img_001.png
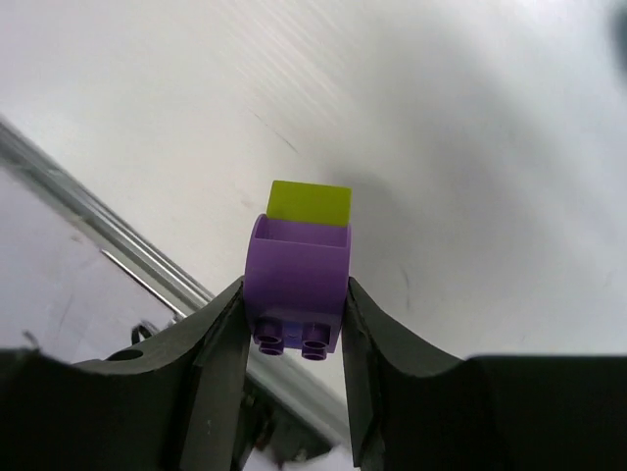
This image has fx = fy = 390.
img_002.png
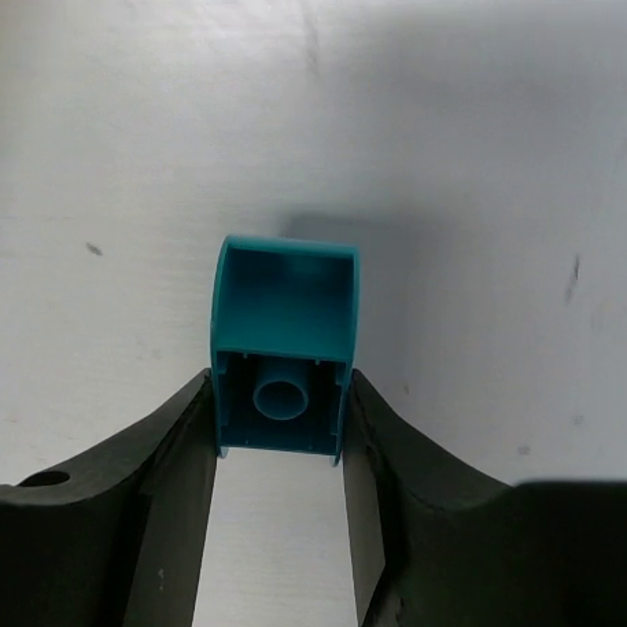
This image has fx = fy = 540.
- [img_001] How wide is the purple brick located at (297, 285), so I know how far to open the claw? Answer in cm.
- 3 cm
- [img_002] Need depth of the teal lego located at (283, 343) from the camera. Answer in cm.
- 12 cm
